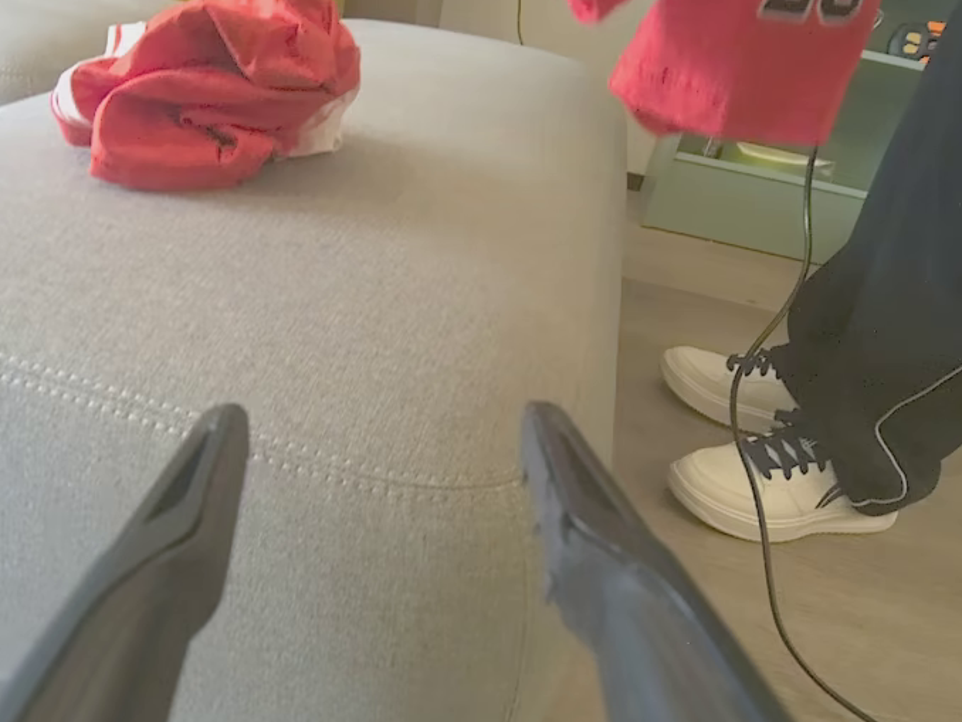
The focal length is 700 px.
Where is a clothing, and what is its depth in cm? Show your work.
Position in the image: (216, 94)
Edges: (178, 6), (241, 182)
Span in the image = sqrt((241 - 178)^2 + (182 - 6)^2) = 187 px
Real span ≈ 10.2 cm
Depth = focal length * real span / span in the image = 700 * 10.2 / 187 = 38.2 cm
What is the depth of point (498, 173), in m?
0.534
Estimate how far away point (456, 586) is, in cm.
30.1
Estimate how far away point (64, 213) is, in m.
0.394
